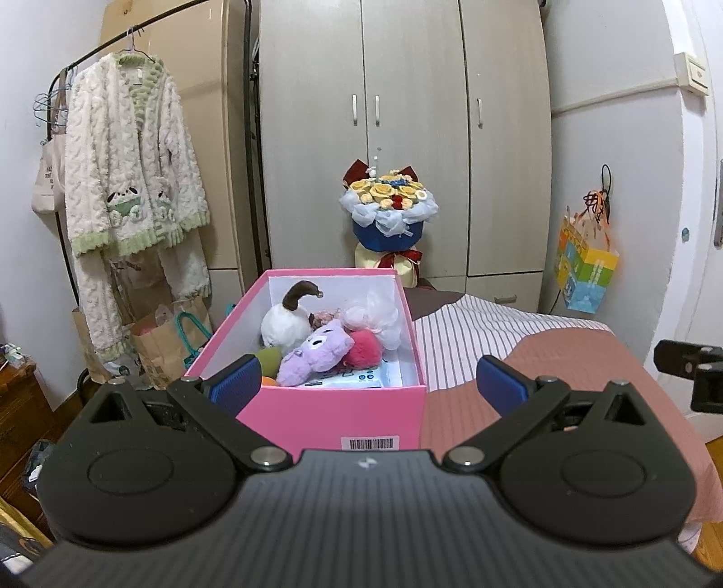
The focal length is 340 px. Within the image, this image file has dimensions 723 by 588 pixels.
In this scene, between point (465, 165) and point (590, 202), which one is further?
point (465, 165)

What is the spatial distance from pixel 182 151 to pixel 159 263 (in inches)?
18.56

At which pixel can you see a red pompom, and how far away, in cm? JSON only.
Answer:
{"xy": [363, 350], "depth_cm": 40.5}

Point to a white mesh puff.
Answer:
(377, 316)

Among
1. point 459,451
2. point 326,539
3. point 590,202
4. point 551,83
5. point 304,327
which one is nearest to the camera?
point 326,539

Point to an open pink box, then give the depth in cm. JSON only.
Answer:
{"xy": [334, 416], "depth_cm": 25.4}

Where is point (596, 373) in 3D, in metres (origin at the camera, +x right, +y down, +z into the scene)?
(0.342, 0.139, 0.399)

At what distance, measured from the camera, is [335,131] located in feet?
3.37

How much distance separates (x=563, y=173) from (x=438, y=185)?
1.632 feet

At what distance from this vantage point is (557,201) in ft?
3.70

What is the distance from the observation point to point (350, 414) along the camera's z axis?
0.25m

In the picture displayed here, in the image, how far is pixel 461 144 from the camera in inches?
41.50

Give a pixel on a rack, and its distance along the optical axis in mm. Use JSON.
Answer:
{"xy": [249, 151], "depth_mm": 1234}

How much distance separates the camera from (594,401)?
0.08 metres

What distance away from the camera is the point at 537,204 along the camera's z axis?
3.716ft

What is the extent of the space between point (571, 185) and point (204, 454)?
1281mm

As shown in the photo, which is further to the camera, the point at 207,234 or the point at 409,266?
the point at 207,234

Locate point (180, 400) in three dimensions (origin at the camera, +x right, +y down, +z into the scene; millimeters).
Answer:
(-50, 33, 77)

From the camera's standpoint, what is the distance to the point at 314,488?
0.05 m

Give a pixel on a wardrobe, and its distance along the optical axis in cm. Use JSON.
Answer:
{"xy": [406, 135], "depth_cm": 104.0}

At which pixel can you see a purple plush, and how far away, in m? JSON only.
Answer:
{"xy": [316, 353], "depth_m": 0.373}

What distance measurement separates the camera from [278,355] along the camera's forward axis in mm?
403

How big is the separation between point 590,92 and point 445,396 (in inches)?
41.29
